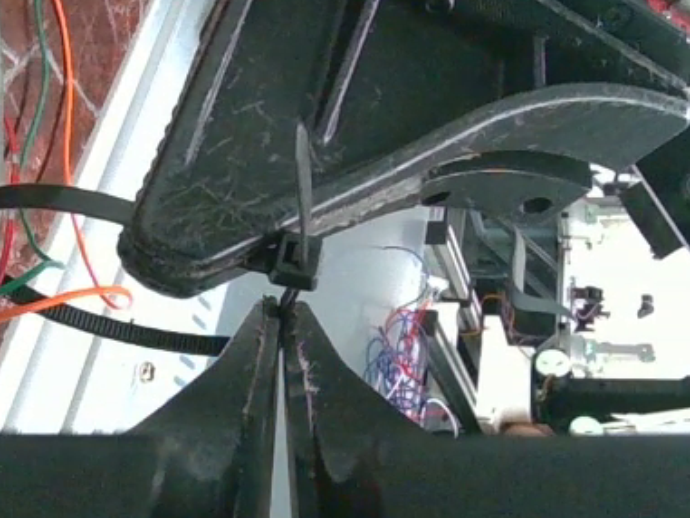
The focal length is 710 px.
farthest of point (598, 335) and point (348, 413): Point (598, 335)
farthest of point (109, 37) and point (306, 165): Point (109, 37)
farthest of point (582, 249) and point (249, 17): Point (582, 249)
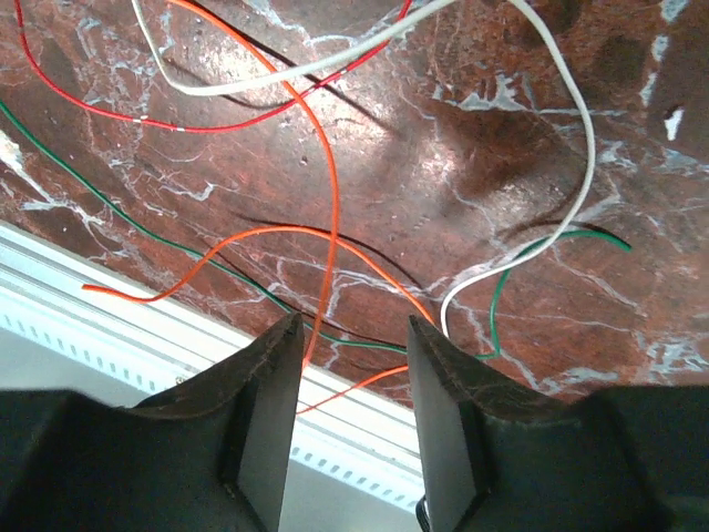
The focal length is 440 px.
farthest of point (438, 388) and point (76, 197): Point (76, 197)
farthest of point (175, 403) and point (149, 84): Point (149, 84)
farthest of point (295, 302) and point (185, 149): Point (295, 302)
